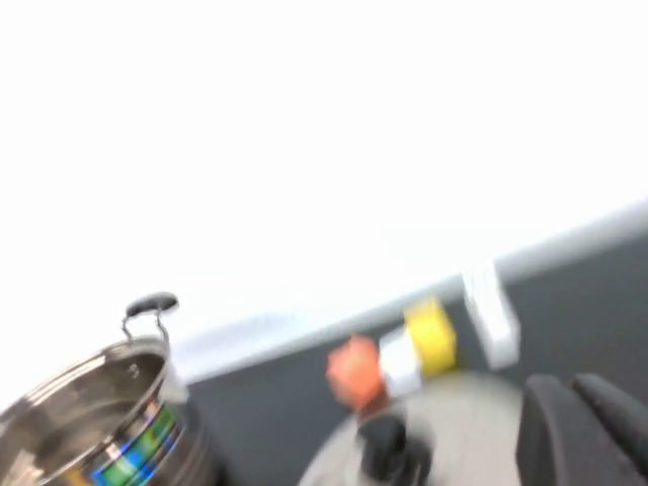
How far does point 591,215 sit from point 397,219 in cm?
20.2

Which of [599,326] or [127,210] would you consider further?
[127,210]

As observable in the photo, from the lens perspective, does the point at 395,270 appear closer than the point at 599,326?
No

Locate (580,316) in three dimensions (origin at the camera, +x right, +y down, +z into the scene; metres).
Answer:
(0.226, 0.053, 0.541)

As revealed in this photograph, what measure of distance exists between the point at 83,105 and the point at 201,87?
140 millimetres

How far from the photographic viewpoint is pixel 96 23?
635 mm

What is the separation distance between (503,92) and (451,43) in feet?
0.23

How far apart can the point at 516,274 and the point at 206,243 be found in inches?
14.15

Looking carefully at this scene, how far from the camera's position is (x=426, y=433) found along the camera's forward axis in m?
0.45

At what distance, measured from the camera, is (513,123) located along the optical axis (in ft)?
2.03

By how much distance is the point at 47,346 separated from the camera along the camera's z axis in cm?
85.9

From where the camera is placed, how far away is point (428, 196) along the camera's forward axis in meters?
0.67

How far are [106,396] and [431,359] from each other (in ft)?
1.04

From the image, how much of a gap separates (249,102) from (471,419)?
393mm

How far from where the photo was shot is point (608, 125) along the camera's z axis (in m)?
0.61

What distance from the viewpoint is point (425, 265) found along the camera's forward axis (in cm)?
71.0

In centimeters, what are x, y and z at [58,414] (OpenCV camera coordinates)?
(-25.4, 15.2, 59.6)

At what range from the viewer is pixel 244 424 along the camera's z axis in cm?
65.3

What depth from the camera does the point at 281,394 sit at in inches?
26.45

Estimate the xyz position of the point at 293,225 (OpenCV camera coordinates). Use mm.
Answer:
(-34, -36, 713)
